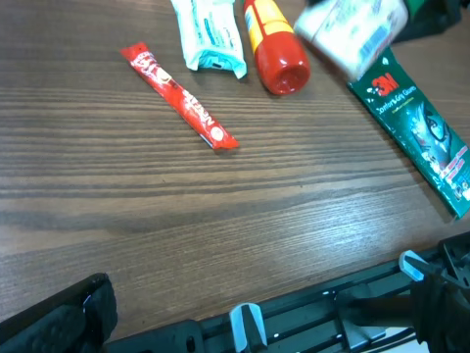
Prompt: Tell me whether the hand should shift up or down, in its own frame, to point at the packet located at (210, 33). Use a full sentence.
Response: For pointing at the packet located at (210, 33), the required vertical shift in the tool frame is up.

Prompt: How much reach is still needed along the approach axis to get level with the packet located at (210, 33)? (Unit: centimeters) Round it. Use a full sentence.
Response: Along the gripper's pointing direction, the packet located at (210, 33) lies ahead of the fingertips by 32 centimeters.

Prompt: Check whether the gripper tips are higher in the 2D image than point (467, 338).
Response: Yes.

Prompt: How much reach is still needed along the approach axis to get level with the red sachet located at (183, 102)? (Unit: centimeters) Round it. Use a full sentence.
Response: Along the gripper's pointing direction, the red sachet located at (183, 102) lies ahead of the fingertips by 26 centimeters.

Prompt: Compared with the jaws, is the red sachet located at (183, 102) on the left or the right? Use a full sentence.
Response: The red sachet located at (183, 102) is positioned to the gripper's left.

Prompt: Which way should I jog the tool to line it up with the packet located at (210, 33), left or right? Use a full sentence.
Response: Relative to my fingers, the packet located at (210, 33) is on my left.

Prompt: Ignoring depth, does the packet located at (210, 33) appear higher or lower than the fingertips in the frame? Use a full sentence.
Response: In the frame, the packet located at (210, 33) appears higher than the fingertips.

